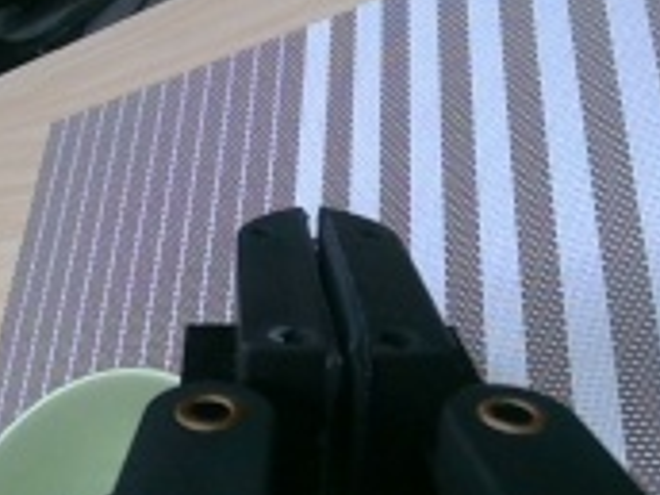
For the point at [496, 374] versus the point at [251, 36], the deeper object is the point at [251, 36].
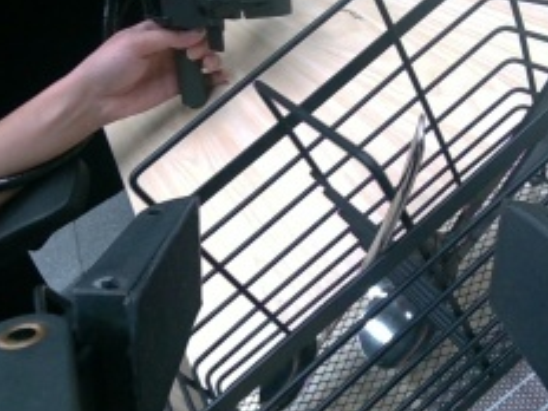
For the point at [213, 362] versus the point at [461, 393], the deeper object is the point at [213, 362].
